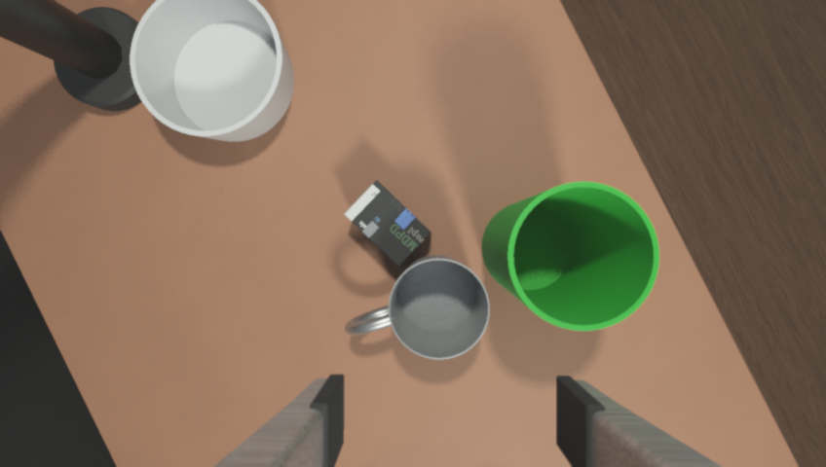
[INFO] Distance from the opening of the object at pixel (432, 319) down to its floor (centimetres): 7.9
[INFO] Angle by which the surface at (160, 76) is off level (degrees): 83
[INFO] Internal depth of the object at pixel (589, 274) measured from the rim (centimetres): 14.3
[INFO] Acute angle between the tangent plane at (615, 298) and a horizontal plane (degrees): 89
